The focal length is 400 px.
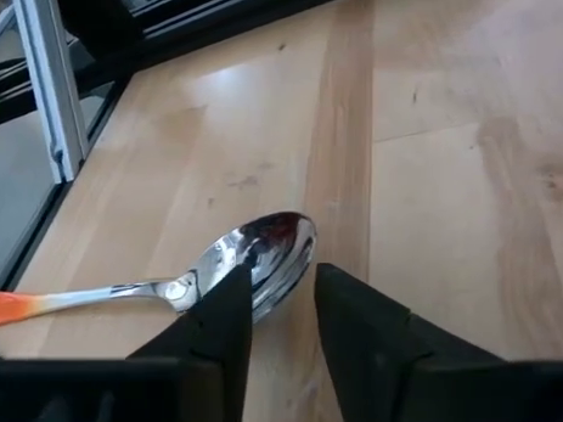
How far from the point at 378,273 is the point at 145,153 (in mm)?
154

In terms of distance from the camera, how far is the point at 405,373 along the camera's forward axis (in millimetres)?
61

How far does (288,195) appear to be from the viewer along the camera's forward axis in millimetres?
158

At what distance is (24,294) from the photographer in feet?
0.601

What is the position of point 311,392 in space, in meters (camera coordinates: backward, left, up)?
(-0.111, -0.008, -0.050)

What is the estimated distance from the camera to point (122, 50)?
11.26 inches

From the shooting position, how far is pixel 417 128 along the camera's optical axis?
0.151m

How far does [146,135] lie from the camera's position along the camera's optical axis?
0.232 m

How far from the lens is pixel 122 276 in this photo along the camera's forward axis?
0.168 meters

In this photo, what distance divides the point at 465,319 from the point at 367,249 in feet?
0.112

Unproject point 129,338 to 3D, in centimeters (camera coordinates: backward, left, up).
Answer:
(-14.5, 5.8, -4.9)

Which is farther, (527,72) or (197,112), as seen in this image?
(197,112)

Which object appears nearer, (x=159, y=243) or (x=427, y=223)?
(x=427, y=223)

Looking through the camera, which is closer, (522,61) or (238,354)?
(238,354)

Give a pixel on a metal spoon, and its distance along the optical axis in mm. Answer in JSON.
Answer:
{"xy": [262, 253], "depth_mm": 120}

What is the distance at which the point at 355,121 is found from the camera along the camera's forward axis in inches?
6.56

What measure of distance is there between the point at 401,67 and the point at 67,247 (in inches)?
7.28
